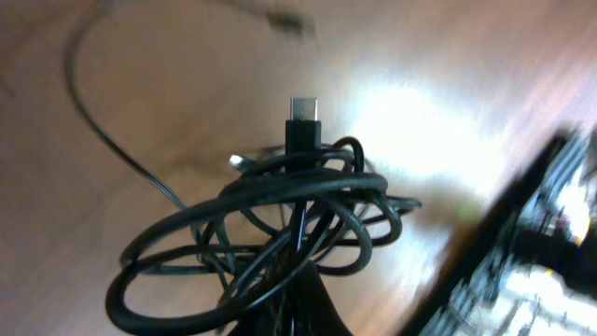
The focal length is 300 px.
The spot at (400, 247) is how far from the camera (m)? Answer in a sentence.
The estimated depth of the spot at (400, 247) from the camera is 0.358 metres.

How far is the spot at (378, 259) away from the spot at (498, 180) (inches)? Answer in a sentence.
The real-world distance between the spot at (378, 259) and the spot at (498, 180) is approximately 8.4 inches.

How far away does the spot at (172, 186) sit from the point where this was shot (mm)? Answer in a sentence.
From the viewpoint of this photo, the spot at (172, 186) is 240 millimetres away.

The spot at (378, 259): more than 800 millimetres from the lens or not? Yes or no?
No.

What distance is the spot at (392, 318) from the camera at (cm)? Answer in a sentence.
In camera coordinates, the spot at (392, 318) has a depth of 37.6 centimetres.

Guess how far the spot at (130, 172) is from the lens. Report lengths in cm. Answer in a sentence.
The spot at (130, 172) sits 22.6 centimetres from the camera.

